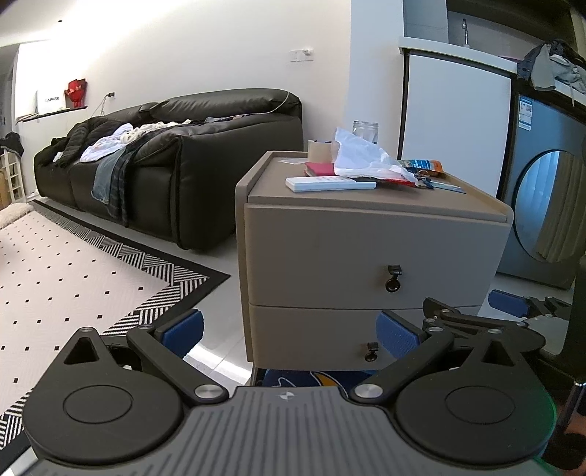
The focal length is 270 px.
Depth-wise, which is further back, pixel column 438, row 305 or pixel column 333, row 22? pixel column 333, row 22
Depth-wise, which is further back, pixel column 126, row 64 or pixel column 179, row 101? pixel column 126, row 64
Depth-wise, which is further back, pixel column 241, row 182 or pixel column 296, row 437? pixel column 241, row 182
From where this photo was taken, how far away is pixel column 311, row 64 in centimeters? about 155 centimeters
